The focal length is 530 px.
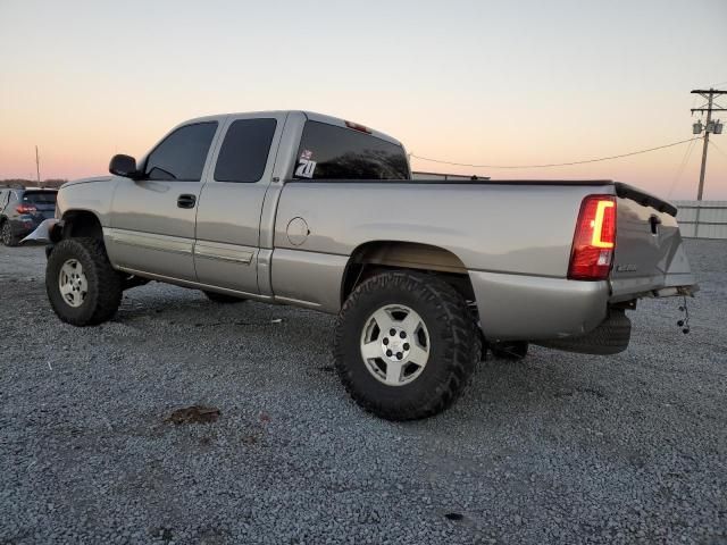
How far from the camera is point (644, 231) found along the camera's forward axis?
3188 mm

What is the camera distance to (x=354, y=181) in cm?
369

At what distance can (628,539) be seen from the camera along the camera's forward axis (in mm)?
2180

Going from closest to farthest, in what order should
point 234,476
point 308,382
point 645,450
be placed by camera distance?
point 234,476
point 645,450
point 308,382

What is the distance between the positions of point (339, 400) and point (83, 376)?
189 centimetres

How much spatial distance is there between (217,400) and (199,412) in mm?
223

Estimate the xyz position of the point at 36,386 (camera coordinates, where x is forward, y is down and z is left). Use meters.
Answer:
(3.64, 0.78, 2.22)

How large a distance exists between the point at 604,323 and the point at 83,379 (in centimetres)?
352

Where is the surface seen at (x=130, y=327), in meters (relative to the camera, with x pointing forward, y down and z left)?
(5.27, 0.54, 2.30)

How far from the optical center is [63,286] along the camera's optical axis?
538 centimetres

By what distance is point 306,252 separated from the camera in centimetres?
376

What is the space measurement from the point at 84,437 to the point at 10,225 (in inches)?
538

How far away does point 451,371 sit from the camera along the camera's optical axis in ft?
9.98

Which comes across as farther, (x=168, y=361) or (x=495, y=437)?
(x=168, y=361)

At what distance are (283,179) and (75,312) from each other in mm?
2751

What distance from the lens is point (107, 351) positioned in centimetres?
449

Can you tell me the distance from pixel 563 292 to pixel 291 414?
1771 millimetres

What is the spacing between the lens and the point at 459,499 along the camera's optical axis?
2453 millimetres

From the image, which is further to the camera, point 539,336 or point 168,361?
point 168,361

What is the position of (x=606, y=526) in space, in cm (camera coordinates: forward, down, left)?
(227, 108, -103)

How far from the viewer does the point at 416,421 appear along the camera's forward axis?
3.27m

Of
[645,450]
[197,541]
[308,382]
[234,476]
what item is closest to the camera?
[197,541]

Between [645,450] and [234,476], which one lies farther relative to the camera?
[645,450]
